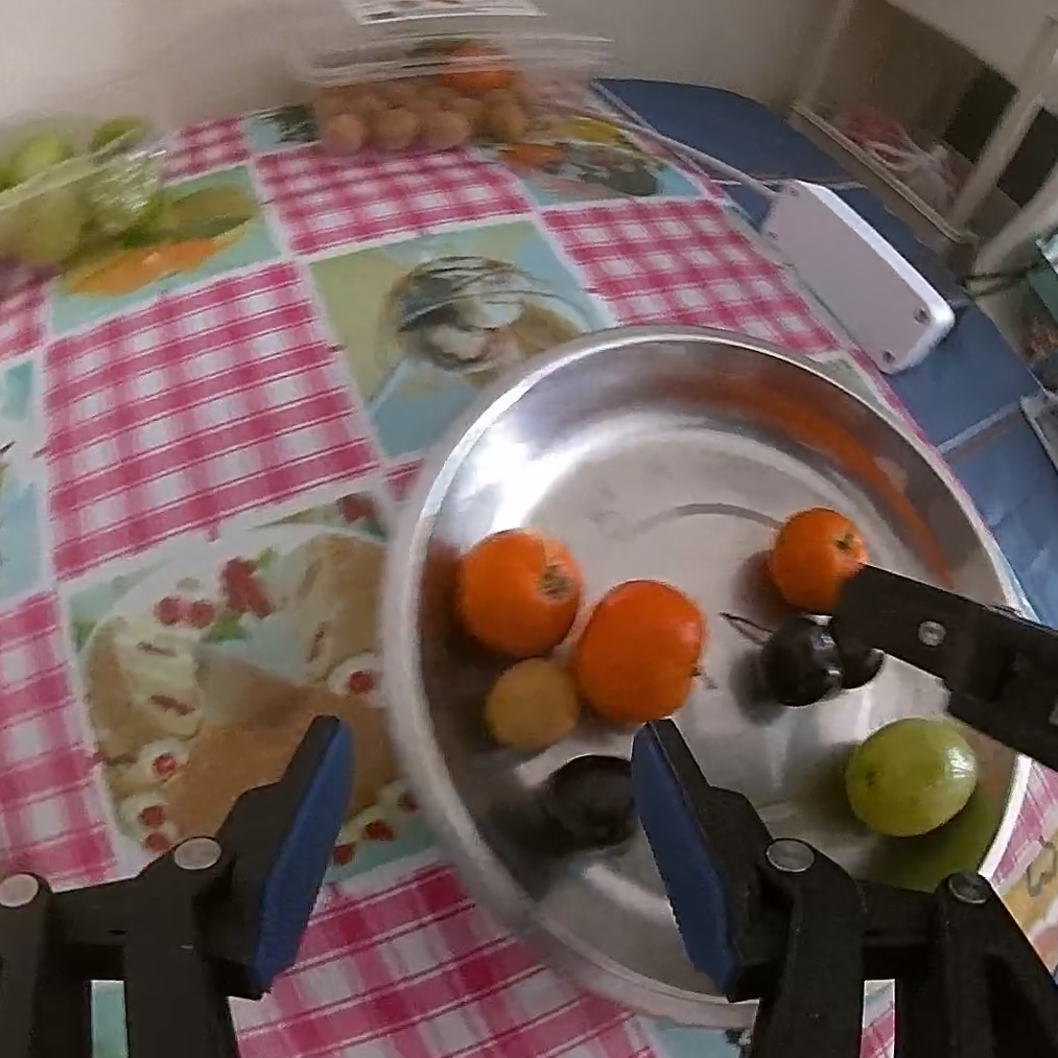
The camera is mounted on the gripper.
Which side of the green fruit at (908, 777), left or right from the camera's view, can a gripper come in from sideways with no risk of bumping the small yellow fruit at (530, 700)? right
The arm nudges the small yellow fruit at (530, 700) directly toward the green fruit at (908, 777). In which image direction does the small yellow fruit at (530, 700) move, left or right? right
